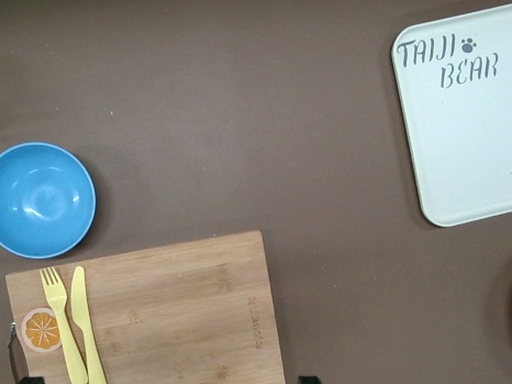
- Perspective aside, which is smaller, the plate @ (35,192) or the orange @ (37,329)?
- The orange.
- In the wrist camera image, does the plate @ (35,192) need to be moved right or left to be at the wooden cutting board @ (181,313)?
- Right.
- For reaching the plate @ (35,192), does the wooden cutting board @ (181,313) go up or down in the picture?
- Up.
